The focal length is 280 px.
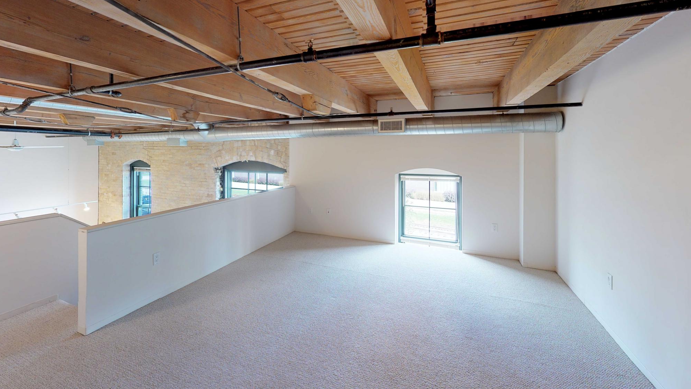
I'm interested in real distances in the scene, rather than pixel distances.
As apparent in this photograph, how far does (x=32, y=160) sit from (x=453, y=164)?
910 centimetres

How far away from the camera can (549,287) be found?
3513 mm

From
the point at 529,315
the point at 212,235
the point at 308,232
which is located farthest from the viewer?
the point at 308,232

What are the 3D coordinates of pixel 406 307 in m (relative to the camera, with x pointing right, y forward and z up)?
(0.65, 3.06, -1.22)

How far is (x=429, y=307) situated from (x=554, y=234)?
2.23 m

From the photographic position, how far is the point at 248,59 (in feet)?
5.34

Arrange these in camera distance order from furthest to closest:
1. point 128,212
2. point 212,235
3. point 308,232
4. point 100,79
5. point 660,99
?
point 128,212, point 308,232, point 212,235, point 100,79, point 660,99

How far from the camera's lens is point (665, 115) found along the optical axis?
75.3 inches

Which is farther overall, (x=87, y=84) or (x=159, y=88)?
(x=159, y=88)

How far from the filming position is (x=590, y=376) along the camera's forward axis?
215cm

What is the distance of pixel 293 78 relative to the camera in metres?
2.08

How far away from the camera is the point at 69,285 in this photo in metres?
3.38

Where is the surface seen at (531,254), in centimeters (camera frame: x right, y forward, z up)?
(263, 406, -85)

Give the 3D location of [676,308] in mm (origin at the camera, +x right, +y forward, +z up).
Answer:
(2110, 1872, -730)

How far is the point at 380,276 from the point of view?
3792 mm

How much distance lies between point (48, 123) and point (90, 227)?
3880mm

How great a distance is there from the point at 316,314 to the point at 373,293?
772 mm

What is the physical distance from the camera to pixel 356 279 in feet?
12.1

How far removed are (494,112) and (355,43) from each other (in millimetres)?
2738

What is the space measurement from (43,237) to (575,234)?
6156 mm

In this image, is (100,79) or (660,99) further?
(100,79)

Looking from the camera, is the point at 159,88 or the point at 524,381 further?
the point at 159,88

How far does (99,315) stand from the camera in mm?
2564
